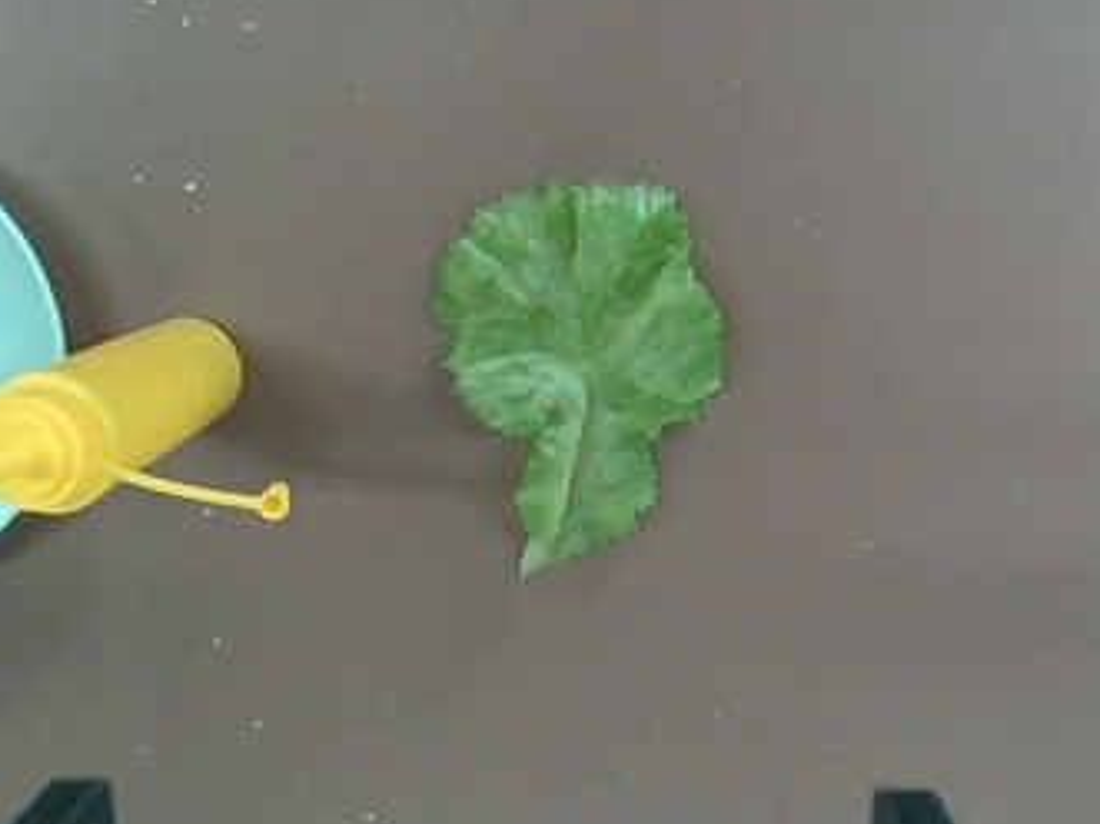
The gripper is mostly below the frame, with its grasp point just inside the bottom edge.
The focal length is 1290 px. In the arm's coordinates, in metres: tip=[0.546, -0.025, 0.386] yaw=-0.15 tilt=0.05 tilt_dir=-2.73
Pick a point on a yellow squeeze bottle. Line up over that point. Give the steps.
Yellow squeeze bottle: pixel (68, 430)
Spot straight below the gripper: (597, 363)
Error right in the picture ≈ -0.163 m
Error up in the picture ≈ 0.002 m
Picture right, in the arm's axes = (cos(yaw), sin(yaw)) = (cos(-0.15), sin(-0.15)) = (0.989, -0.149)
Picture up, in the arm's axes = (-sin(yaw), cos(yaw)) = (0.149, 0.989)
Move = error right * picture right + error up * picture up = -0.163 * (0.989, -0.149) + 0.002 * (0.149, 0.989) = (-0.161, 0.026) m
New position = tip + move = (0.546, -0.025) + (-0.161, 0.026) = (0.385, 0.001) m
Distance to move = sqrt((-0.161)^2 + 0.026^2) = 0.163 m
Lined up to begin with (within 0.02 m)? 0.163 >= 0.02, so no
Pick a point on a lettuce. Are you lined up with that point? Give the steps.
Lettuce: pixel (576, 313)
Spot straight below the gripper: (597, 363)
Error right in the picture ≈ -0.008 m
Error up in the picture ≈ 0.021 m
Picture right, in the arm's axes = (cos(yaw), sin(yaw)) = (cos(-0.15), sin(-0.15)) = (0.989, -0.149)
Picture up, in the arm's axes = (-sin(yaw), cos(yaw)) = (0.149, 0.989)
Move = error right * picture right + error up * picture up = -0.008 * (0.989, -0.149) + 0.021 * (0.149, 0.989) = (-0.005, 0.022) m
New position = tip + move = (0.546, -0.025) + (-0.005, 0.022) = (0.541, -0.003) m
Distance to move = sqrt((-0.005)^2 + 0.022^2) = 0.023 m
Lined up (within 0.02 m)? 0.023 >= 0.02, so no
